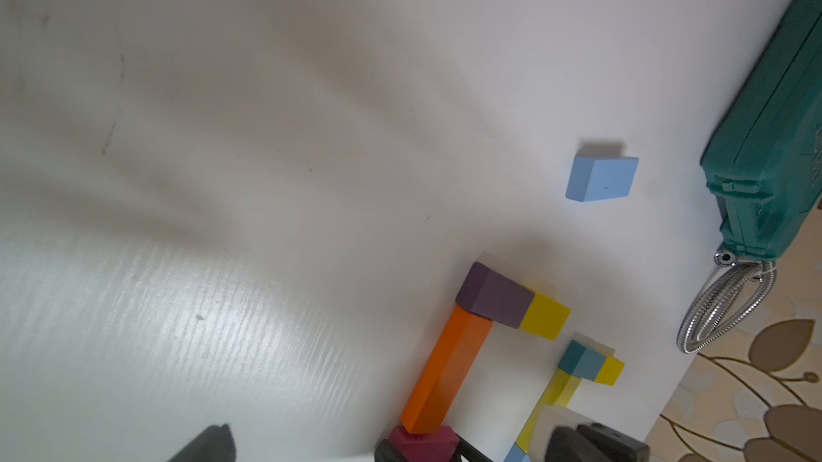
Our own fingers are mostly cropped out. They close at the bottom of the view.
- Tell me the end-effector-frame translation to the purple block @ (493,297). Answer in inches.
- Using the gripper's own axes, the move from the fingertips to the purple block @ (493,297) is 2.7 inches right, 1.2 inches down and 4.8 inches forward.
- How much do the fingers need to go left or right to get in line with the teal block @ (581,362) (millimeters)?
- Roughly 188 millimeters right for the teal block @ (581,362).
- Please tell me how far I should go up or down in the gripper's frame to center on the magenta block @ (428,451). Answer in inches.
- The gripper's vertical error to the magenta block @ (428,451), expressed in its own frame, is 5.3 inches down.
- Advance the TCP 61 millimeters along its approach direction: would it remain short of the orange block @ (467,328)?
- Yes
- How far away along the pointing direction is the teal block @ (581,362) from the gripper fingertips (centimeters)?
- Looks like 18.2 centimeters.
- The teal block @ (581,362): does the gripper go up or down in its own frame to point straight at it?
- For pointing at the teal block @ (581,362), the required vertical shift in the gripper's own frame is down.
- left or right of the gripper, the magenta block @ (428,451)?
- I'm going with right.
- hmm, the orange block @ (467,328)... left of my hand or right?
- Hmm, right.
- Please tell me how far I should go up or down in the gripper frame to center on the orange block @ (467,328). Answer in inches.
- The TCP, moving up or down in the end effector's frame to center on the orange block @ (467,328), needs to go 1.9 inches down.
